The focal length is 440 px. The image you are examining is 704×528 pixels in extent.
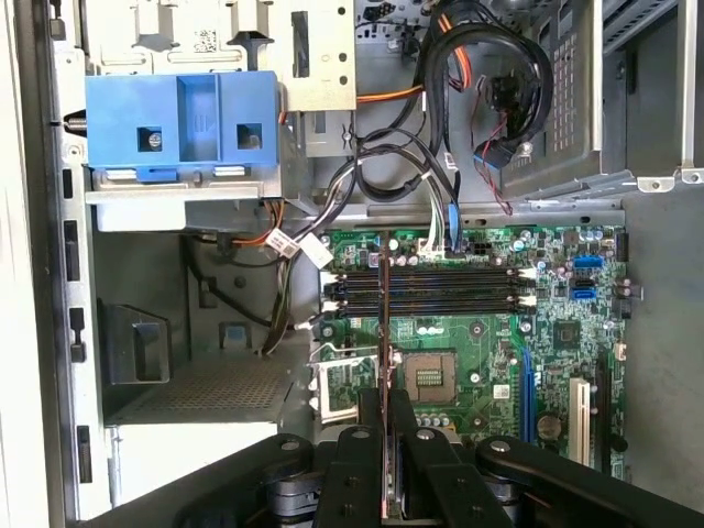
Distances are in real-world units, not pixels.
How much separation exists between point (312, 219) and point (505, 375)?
0.197 m

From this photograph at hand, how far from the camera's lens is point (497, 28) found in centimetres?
23.4

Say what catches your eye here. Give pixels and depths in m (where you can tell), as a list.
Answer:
- blue drive bracket (182, 122): 0.185 m
- ram (384, 319)
- CPU socket (439, 375): 0.347 m

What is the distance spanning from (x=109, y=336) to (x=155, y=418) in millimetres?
47

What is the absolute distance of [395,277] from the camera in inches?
13.18

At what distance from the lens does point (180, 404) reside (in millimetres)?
233

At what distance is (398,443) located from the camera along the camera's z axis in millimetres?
121

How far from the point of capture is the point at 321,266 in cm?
31.2

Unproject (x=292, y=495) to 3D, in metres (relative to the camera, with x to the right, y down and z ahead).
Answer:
(-0.014, 0.054, 0.102)

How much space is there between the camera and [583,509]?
0.088 meters

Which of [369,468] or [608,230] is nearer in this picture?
[369,468]

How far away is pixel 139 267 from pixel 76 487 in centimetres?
12.0

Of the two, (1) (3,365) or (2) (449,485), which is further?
(1) (3,365)

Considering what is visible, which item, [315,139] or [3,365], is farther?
[315,139]

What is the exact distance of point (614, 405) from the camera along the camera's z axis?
1.147ft

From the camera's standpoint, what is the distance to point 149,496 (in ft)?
0.281

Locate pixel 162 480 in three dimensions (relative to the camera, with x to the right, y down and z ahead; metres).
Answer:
(-0.092, 0.102, 0.208)

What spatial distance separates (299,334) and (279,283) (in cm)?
4.4
